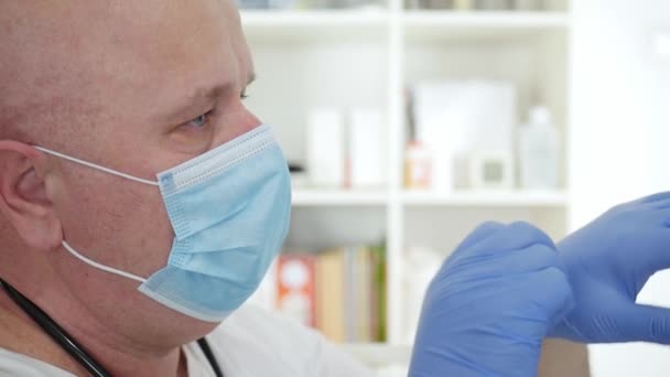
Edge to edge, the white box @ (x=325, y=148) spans 0.07 m.
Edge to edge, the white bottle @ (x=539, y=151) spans 0.07 m.
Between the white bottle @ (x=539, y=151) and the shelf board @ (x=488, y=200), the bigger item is the shelf board.
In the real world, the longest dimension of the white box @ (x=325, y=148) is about 0.15 m.
